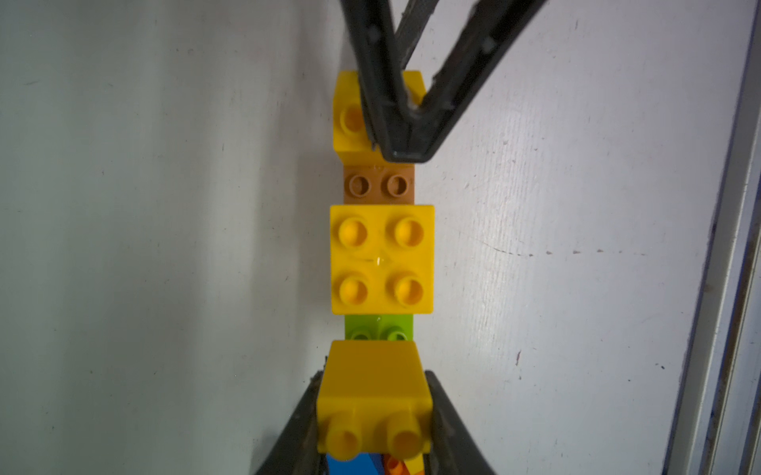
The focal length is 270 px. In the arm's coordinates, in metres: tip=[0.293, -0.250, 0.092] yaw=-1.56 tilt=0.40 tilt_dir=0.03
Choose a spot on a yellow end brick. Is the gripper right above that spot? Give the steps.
Yellow end brick: pixel (372, 394)
Spot straight below the gripper: (376, 385)
Gap right in the image ≈ -0.001 m
Gap up in the image ≈ 0.012 m (measured in the arm's xy plane; from this camera angle, the point appears below the landing spot)
Image right, in the arm's axes = (cos(yaw), sin(yaw)) = (cos(-1.56), sin(-1.56)) = (0.011, -1.000)
Image up, in the arm's axes = (-sin(yaw), cos(yaw)) = (1.000, 0.011)
Move = gap right × image right + gap up × image up = -0.001 × (0.011, -1.000) + 0.012 × (1.000, 0.011) = (0.012, 0.001) m
Goal = tip + move = (0.293, -0.250) + (0.012, 0.001) = (0.305, -0.249) m
Distance to move = √(0.012² + 0.001²) = 0.012 m
Lined up (within 0.02 m)? 0.012 < 0.02, so yes
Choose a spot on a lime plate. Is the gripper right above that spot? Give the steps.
Lime plate: pixel (378, 326)
Spot straight below the gripper: (376, 385)
Gap right in the image ≈ 0.000 m
Gap up in the image ≈ 0.015 m
Image right, in the arm's axes = (cos(yaw), sin(yaw)) = (cos(-1.56), sin(-1.56)) = (0.011, -1.000)
Image up, in the arm's axes = (-sin(yaw), cos(yaw)) = (1.000, 0.011)
Move = gap right × image right + gap up × image up = 0.000 × (0.011, -1.000) + 0.015 × (1.000, 0.011) = (0.015, 0.000) m
Goal = tip + move = (0.293, -0.250) + (0.015, 0.000) = (0.308, -0.250) m
Distance to move = √(0.015² + 0.000²) = 0.015 m
Lined up (within 0.02 m)? 0.015 < 0.02, so yes
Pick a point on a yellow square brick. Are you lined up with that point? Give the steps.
Yellow square brick: pixel (382, 259)
Spot straight below the gripper: (376, 385)
Gap right in the image ≈ 0.002 m
Gap up in the image ≈ 0.043 m
Image right, in the arm's axes = (cos(yaw), sin(yaw)) = (cos(-1.56), sin(-1.56)) = (0.011, -1.000)
Image up, in the arm's axes = (-sin(yaw), cos(yaw)) = (1.000, 0.011)
Move = gap right × image right + gap up × image up = 0.002 × (0.011, -1.000) + 0.043 × (1.000, 0.011) = (0.043, -0.002) m
Goal = tip + move = (0.293, -0.250) + (0.043, -0.002) = (0.336, -0.252) m
Distance to move = √(0.043² + (-0.002)²) = 0.043 m
Lined up (within 0.02 m)? 0.043 ≥ 0.02, so no
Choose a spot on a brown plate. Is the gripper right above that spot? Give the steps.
Brown plate: pixel (378, 184)
Spot straight below the gripper: (376, 385)
Gap right in the image ≈ 0.001 m
Gap up in the image ≈ 0.067 m
Image right, in the arm's axes = (cos(yaw), sin(yaw)) = (cos(-1.56), sin(-1.56)) = (0.011, -1.000)
Image up, in the arm's axes = (-sin(yaw), cos(yaw)) = (1.000, 0.011)
Move = gap right × image right + gap up × image up = 0.001 × (0.011, -1.000) + 0.067 × (1.000, 0.011) = (0.067, 0.000) m
Goal = tip + move = (0.293, -0.250) + (0.067, 0.000) = (0.360, -0.250) m
Distance to move = √(0.067² + 0.000²) = 0.067 m
Lined up (within 0.02 m)? 0.067 ≥ 0.02, so no
